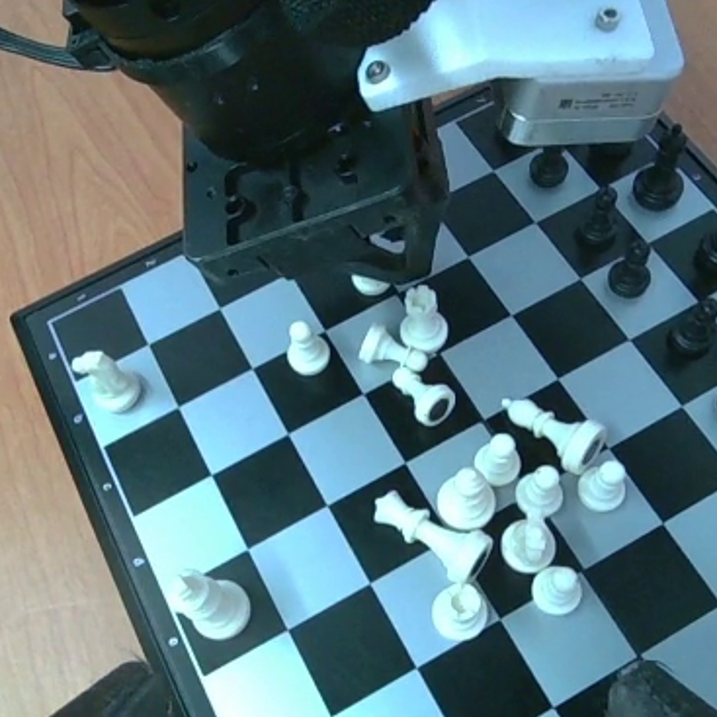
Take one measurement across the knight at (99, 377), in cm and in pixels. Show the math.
Actual span ≈ 2.7 cm
Edges: (72, 361), (137, 401)
Span in the image = sqrt((137 - 72)^2 + (401 - 361)^2) = 76 px
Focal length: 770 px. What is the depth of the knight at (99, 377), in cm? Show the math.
Depth = focal length * actual span / span in the image = 770 * 2.7 / 76 = 27.4 cm
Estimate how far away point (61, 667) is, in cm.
27.4
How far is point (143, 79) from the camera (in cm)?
17.4
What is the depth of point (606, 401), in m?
0.277
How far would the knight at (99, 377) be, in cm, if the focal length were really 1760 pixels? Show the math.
Depth = focal length * actual span / span in the image = 1760 * 2.7 / 76 = 62.5 cm
